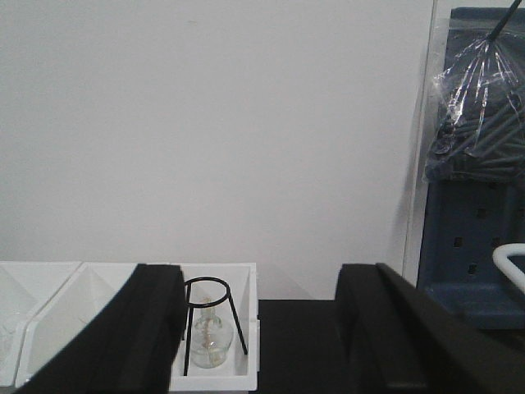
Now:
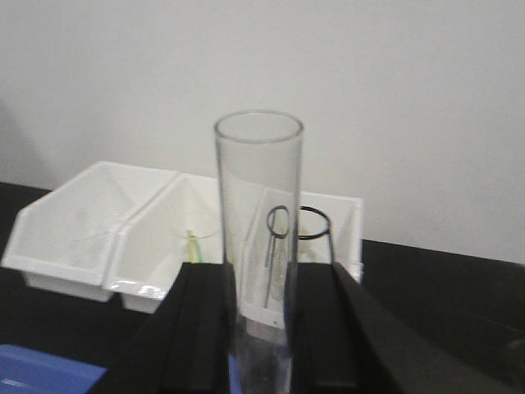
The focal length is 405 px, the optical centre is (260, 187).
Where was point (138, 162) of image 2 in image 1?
[39, 257]
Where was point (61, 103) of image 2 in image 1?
out of view
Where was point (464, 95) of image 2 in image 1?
[321, 169]
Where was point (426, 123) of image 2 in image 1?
[297, 193]
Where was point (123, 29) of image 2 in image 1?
[20, 135]
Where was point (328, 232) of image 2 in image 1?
[228, 298]
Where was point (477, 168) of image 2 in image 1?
[341, 225]
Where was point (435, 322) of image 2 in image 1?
[327, 362]
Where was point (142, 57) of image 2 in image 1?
[40, 158]
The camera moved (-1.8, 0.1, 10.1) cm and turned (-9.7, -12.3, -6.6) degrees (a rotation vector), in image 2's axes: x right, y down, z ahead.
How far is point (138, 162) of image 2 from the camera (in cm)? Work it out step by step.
Match in image 1: (39, 257)
Lens distortion: small
Corrected for the turn = (39, 257) rotated by (9.7, 12.3, 6.6) degrees = (141, 166)
Parallax in y = 166 − 162 = 4 px, too small to triangulate
Estimated depth ≈ 78.9 cm
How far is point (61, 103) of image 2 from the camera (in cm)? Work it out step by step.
Match in image 1: out of view, so can't triangulate
Estimated depth ≈ 77.7 cm
